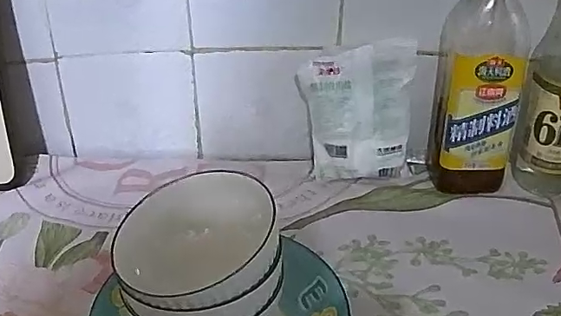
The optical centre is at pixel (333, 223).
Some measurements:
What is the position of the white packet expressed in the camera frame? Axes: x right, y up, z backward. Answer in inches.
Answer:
(0.9, 5.4, -25.2)
